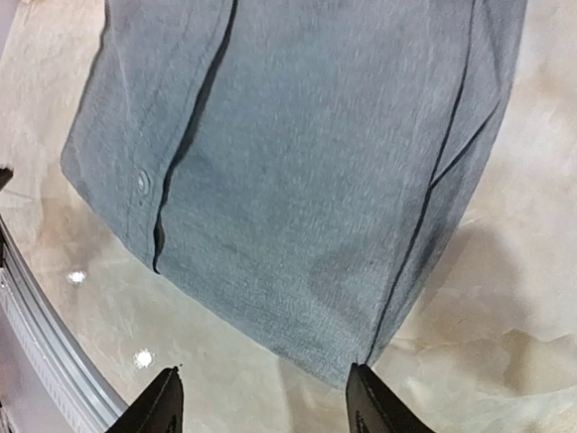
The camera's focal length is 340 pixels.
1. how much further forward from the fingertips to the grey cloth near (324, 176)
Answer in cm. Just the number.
5.5
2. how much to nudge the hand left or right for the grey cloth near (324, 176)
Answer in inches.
0.9 to the right
